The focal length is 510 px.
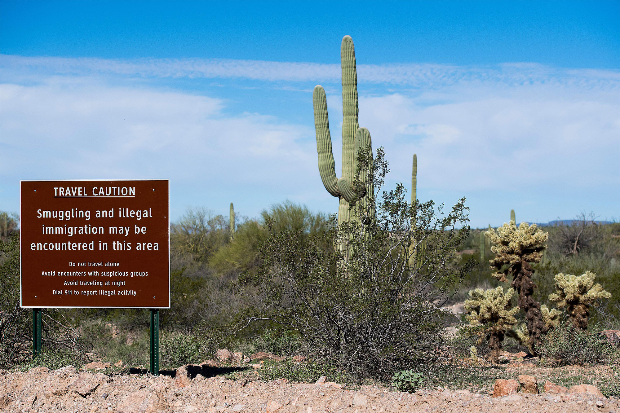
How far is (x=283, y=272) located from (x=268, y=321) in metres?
3.90

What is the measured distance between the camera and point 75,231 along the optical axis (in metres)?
7.94

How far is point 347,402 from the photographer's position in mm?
5691

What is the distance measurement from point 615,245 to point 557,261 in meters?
7.90

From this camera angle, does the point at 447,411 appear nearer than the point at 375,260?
Yes

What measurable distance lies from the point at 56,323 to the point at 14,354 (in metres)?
0.97

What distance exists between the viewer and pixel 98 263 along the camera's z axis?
7840mm

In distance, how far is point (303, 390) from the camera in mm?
6062

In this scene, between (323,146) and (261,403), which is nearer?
(261,403)

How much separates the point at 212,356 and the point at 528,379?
5407mm

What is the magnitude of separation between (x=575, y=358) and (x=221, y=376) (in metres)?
6.29

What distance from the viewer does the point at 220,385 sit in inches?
259

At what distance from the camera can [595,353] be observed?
9.20m

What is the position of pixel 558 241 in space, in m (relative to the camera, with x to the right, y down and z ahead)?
(13.13, 1.85, 26.86)

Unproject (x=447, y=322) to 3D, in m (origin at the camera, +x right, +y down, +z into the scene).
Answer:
(4.29, 3.63, 15.80)

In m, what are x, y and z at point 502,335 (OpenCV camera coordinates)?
(3.82, 2.56, 10.06)

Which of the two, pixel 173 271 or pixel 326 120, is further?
pixel 173 271

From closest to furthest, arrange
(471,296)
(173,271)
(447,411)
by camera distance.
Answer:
1. (447,411)
2. (471,296)
3. (173,271)

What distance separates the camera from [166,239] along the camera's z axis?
308 inches

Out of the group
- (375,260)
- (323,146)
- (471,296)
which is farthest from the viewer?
(323,146)

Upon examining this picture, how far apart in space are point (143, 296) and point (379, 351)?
3623 millimetres

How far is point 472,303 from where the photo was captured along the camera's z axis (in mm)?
10219

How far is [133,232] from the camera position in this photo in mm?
7824
